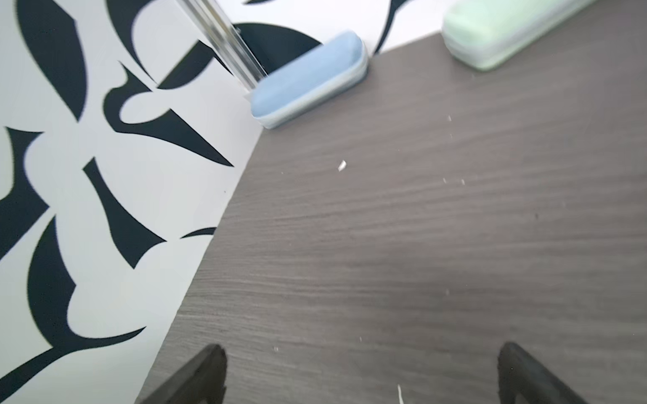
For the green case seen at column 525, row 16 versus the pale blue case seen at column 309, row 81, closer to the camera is the green case.
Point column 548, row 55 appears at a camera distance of 25 centimeters.
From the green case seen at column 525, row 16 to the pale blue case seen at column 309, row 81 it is 25 centimeters.
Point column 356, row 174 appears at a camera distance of 29 centimeters.
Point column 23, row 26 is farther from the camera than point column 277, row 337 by 8 centimeters.
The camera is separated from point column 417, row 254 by 20 centimeters.
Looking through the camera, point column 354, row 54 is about 38 centimeters away.
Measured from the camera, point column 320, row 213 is 28 centimeters away.
